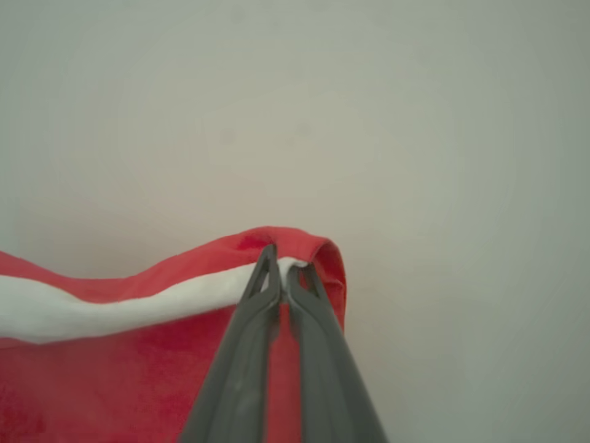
quick q: the spot at pixel (310, 189) under 100 millimeters from the cam?
Answer: no
Range to the spot at pixel (43, 225)? No need to be exact.
Answer: 285 millimeters
How far back from the lens is the spot at pixel (448, 25)? No need to be exact.
Answer: 215 millimeters
How far away does the spot at pixel (383, 369) sit from the point where this was shot? No need to be exact.
Answer: 260 millimeters
Please tell me the depth of the spot at pixel (336, 131) as seen from the camera. No need to be exact.
Answer: 236 millimeters
Camera-to-spot at pixel (334, 102) range? No need to be exact.
Answer: 236 millimeters
